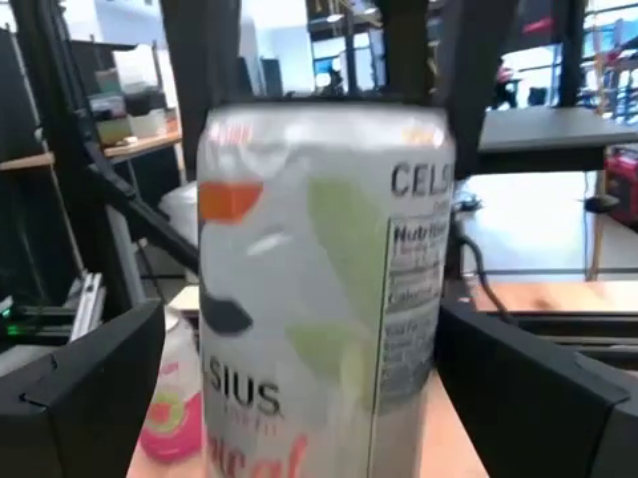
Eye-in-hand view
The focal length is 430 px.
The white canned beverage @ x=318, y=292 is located 3 centimetres from the end effector's fingertips.
